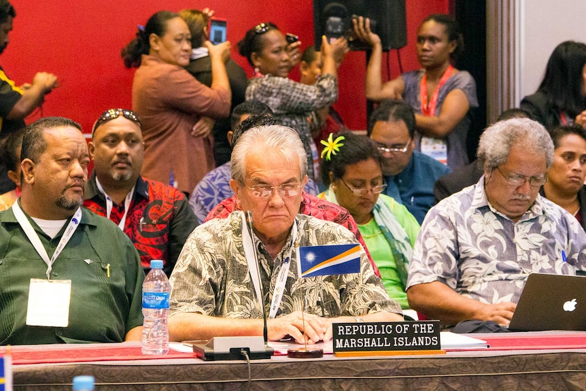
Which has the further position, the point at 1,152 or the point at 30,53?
the point at 30,53

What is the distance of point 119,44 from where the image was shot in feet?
34.8

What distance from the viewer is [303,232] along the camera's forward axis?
4.86 meters

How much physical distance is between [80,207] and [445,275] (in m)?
1.55

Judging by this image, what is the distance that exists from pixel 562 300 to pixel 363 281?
2.23 ft

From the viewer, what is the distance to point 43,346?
4193 mm

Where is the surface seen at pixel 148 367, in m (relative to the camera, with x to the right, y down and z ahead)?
(-0.36, 0.43, 3.60)

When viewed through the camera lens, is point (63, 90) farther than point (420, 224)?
Yes

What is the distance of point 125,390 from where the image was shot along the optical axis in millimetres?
3587

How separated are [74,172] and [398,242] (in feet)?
7.86

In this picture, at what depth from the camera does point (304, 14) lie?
11.3 metres

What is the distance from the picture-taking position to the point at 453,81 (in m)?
9.64

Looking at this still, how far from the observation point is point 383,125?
8564 millimetres

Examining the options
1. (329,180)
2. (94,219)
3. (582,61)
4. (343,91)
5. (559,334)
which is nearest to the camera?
(559,334)

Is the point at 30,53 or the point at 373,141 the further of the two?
the point at 30,53

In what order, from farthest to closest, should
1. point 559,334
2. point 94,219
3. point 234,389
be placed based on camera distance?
point 94,219 > point 559,334 > point 234,389

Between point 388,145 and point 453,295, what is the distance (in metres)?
2.77

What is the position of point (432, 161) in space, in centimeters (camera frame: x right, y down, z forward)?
(85, -21, 881)

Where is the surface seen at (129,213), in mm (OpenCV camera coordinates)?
(-804, 90, 7113)

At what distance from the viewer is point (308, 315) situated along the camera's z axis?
4344mm

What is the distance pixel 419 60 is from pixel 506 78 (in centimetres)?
66

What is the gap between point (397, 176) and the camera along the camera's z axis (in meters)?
8.63

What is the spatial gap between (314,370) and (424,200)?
4959 millimetres
